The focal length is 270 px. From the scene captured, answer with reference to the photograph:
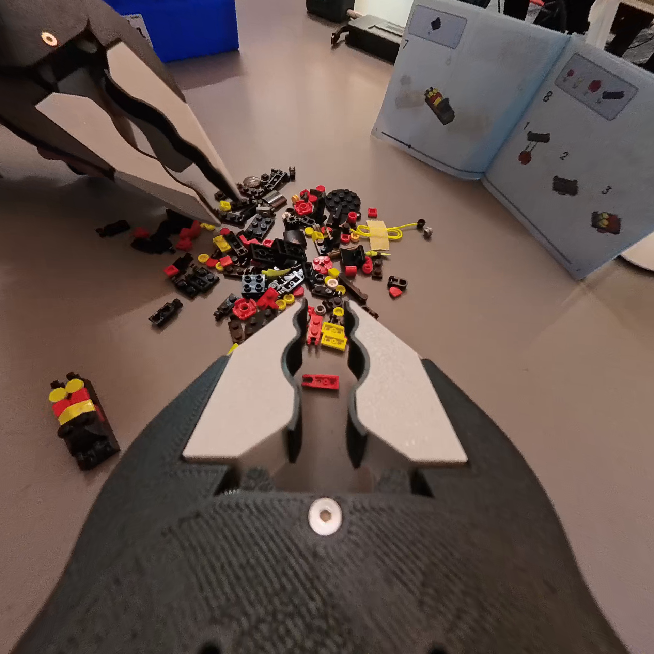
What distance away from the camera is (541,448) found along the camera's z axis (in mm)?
159

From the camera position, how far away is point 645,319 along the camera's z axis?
0.677ft

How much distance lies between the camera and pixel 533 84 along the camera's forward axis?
211 mm

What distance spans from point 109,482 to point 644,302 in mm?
336

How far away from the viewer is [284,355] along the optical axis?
9.4 centimetres

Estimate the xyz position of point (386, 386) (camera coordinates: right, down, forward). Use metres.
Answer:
(0.018, 0.018, 0.083)

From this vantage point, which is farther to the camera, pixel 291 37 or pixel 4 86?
pixel 291 37

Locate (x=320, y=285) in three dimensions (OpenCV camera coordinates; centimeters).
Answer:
(-0.5, -3.1, 20.5)

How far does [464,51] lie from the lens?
224 millimetres

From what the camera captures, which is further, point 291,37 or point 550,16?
point 550,16

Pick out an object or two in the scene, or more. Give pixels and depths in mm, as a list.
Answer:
- booklet [530,117]: 221 mm
- small built model [79,421]: 141 mm

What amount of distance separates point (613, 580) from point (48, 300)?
36.1 cm

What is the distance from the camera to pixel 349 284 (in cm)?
19.7

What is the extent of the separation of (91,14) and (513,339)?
12.86 inches

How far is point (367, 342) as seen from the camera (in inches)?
3.98

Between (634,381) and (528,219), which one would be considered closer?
(634,381)

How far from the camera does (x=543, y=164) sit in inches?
8.70

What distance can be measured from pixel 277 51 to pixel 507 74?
0.34 metres
